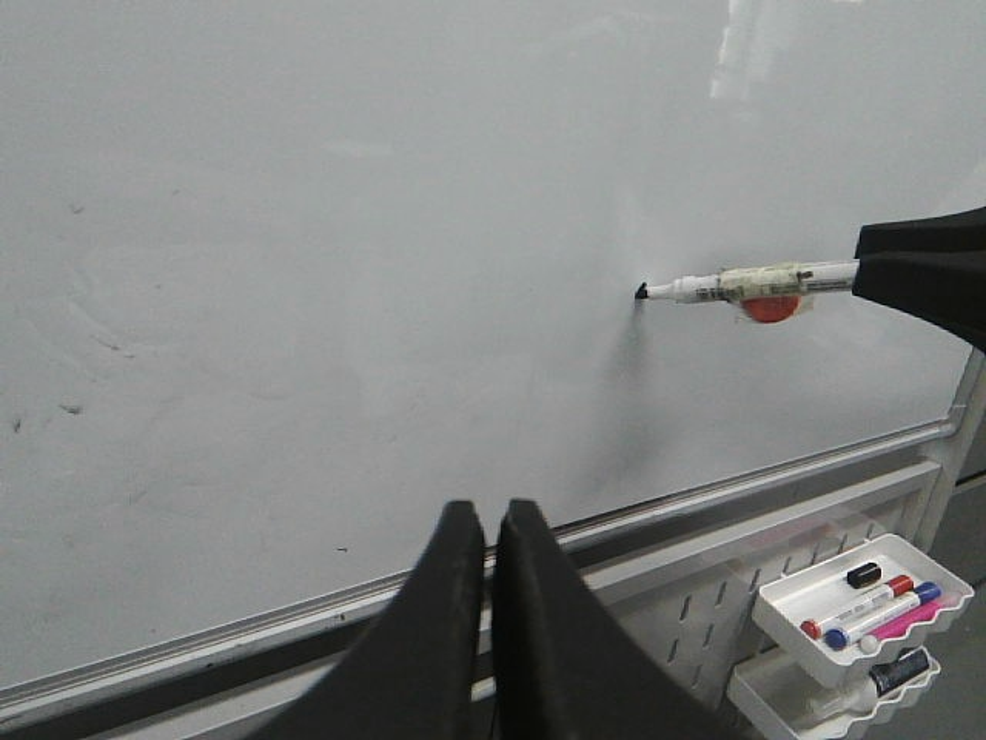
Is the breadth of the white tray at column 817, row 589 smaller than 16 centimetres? yes
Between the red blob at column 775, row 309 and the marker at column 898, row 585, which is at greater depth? marker
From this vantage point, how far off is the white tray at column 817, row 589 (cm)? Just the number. 65.7
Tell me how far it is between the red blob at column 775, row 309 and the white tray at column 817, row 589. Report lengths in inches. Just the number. 15.1
